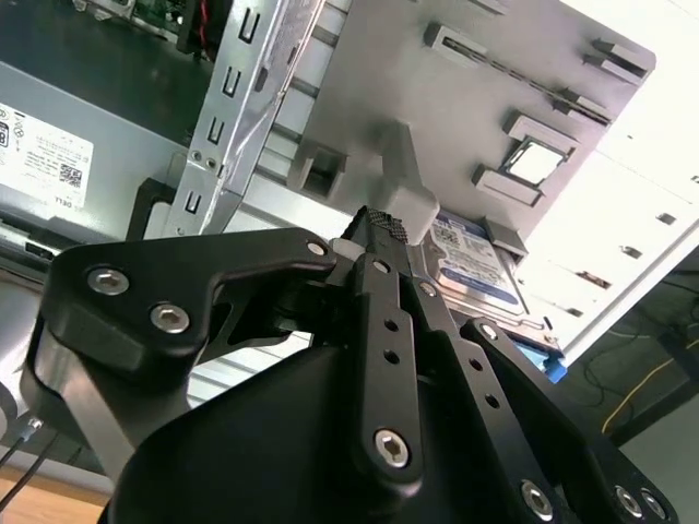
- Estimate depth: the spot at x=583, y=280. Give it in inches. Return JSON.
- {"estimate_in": 16.6}
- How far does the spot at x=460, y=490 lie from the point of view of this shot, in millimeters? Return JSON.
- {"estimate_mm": 69}
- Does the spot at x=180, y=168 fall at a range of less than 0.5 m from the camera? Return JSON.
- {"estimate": true}
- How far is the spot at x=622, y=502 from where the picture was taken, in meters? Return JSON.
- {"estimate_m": 0.076}
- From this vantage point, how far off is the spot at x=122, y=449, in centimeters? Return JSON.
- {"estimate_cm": 6.2}
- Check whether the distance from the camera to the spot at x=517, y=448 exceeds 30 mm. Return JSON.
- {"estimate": true}
